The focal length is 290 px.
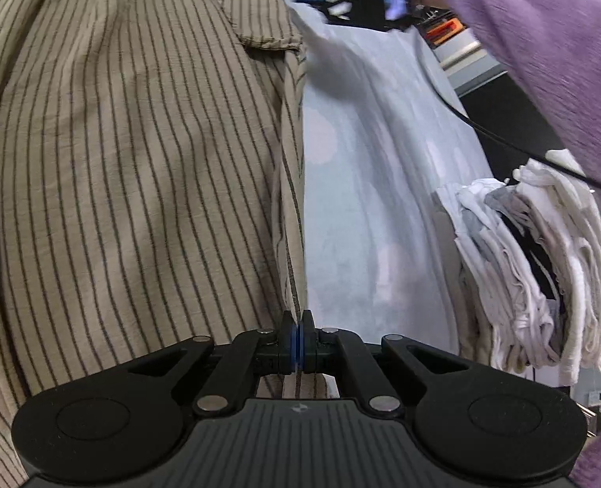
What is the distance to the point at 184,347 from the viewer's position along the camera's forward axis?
8.5 centimetres

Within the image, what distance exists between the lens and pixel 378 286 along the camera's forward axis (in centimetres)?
25.8

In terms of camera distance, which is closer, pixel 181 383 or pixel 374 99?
pixel 181 383

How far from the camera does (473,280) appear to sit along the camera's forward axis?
1.066 ft

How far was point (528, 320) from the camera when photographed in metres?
0.267

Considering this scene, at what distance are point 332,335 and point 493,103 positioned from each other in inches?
65.45

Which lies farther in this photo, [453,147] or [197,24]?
[453,147]

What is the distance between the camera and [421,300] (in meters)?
0.296

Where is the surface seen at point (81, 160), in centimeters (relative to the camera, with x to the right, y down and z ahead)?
(-13.4, -5.2, 13.8)

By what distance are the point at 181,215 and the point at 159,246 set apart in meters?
0.024

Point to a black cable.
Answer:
(494, 133)

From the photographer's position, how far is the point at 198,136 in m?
0.187

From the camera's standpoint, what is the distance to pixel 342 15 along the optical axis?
30.6 cm

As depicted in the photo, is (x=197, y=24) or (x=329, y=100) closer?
(x=197, y=24)

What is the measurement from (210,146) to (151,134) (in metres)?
0.043

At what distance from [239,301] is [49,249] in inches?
4.79

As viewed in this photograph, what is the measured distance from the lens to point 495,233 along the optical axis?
302 mm

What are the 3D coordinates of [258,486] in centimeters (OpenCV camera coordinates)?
(-0.7, 4.1, 3.7)

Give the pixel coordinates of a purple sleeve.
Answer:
[541, 52]
